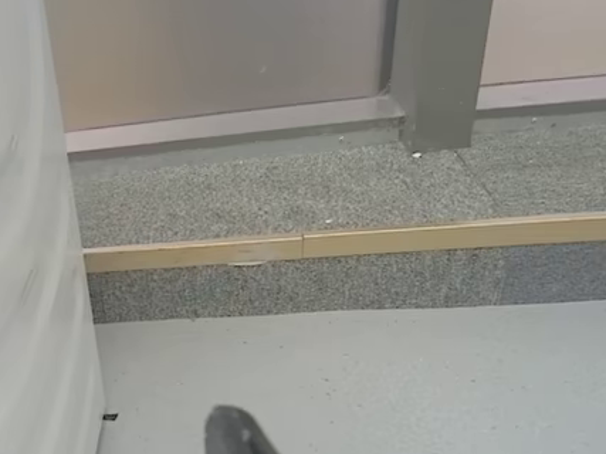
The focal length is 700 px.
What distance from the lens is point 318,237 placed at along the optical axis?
95.0 cm

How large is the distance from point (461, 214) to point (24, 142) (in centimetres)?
64.2

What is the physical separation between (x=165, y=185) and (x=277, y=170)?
16.4cm

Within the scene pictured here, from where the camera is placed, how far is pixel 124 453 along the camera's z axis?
2.365 feet

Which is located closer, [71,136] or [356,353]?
[356,353]

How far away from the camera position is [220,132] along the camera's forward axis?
44.55 inches

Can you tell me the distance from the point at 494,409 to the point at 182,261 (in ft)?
1.310

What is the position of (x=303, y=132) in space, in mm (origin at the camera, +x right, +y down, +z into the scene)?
(-7, -143, 1153)

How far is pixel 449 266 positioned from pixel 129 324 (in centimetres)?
41.6

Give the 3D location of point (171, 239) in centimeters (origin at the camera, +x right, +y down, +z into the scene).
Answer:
(-17.0, 1.2, 93.0)

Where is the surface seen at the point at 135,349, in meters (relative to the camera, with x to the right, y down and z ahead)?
(-0.211, 0.157, 0.891)

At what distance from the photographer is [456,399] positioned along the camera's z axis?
852 mm

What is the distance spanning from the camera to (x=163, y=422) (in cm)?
77.6

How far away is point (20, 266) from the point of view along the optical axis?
0.456 meters

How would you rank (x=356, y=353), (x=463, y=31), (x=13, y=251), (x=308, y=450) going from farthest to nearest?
(x=463, y=31) → (x=356, y=353) → (x=308, y=450) → (x=13, y=251)

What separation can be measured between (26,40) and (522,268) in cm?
71.1

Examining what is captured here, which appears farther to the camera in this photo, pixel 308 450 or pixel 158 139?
pixel 158 139

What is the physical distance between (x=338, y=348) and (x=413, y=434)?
0.162m

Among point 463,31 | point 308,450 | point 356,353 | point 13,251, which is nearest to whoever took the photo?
point 13,251

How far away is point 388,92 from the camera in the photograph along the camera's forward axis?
1228 mm

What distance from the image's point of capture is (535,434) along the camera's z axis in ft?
2.656

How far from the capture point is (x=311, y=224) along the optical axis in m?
0.967

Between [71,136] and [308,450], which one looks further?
[71,136]
